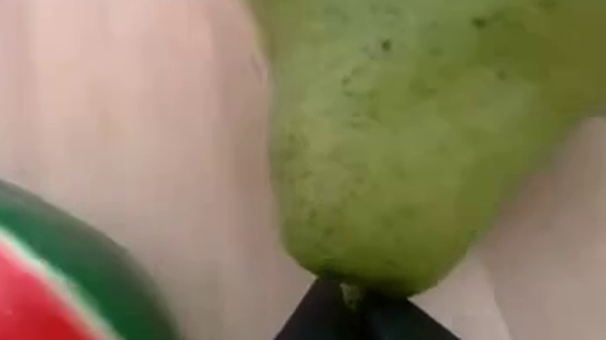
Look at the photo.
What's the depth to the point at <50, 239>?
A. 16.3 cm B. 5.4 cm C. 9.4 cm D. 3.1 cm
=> C
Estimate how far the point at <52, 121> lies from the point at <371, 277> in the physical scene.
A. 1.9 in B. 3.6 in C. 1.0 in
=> B
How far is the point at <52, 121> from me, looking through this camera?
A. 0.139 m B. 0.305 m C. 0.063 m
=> A
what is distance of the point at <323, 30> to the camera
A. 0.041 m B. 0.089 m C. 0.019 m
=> B
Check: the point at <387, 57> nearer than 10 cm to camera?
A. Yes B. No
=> A
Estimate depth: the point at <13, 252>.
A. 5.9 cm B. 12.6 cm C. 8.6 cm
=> C
